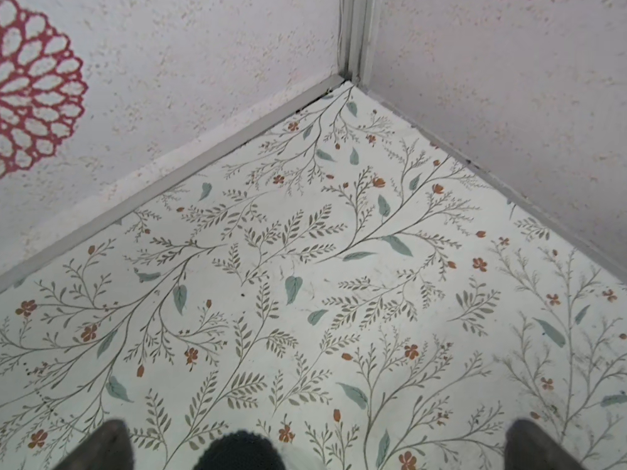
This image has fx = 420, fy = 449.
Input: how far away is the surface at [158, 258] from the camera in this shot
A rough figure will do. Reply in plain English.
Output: The surface at [158, 258] appears at a camera distance of 18 in.
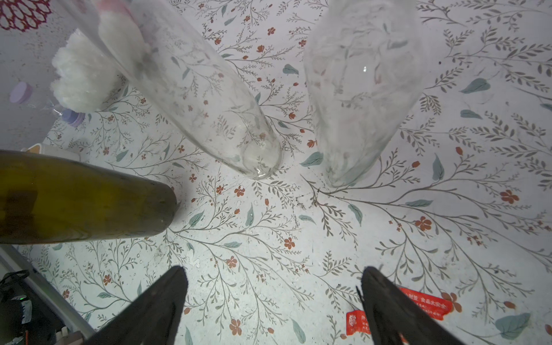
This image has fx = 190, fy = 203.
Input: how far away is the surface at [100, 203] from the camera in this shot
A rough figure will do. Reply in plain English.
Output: The surface at [100, 203] appears at a camera distance of 8 in.
